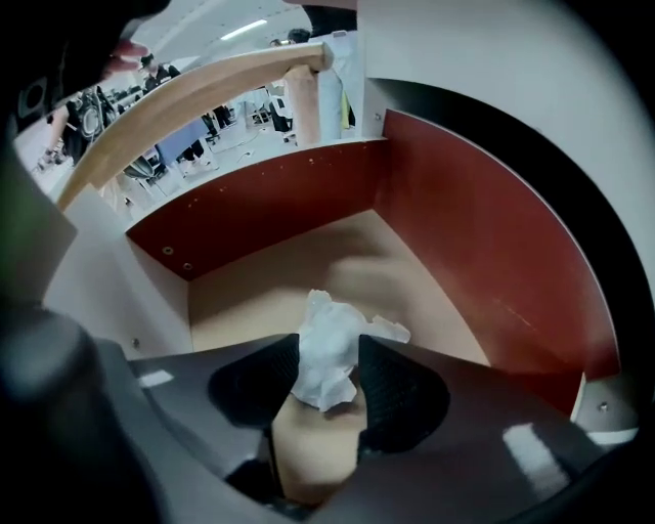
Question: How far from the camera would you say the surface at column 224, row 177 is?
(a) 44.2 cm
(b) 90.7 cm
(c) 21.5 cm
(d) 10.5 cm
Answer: d

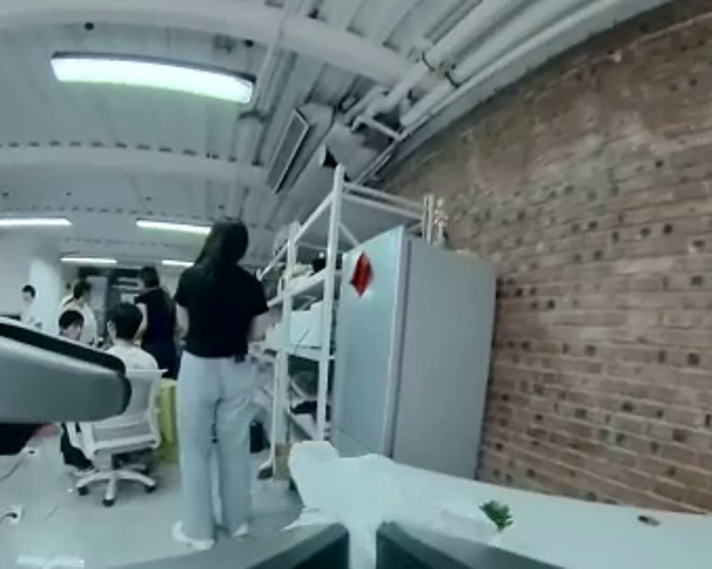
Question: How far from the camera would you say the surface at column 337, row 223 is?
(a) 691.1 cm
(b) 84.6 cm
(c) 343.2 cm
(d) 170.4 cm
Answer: d

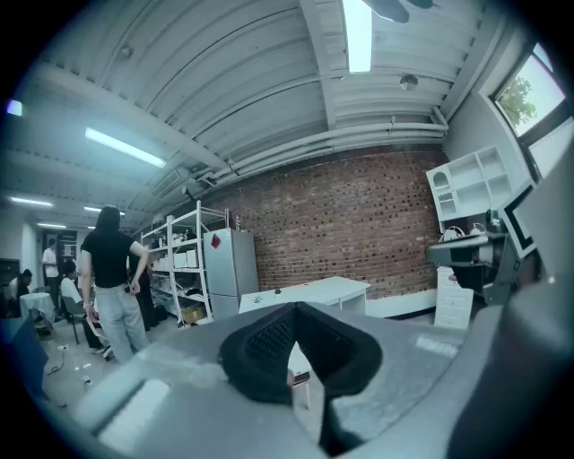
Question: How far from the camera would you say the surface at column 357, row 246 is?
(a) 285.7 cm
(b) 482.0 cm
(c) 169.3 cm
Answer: c

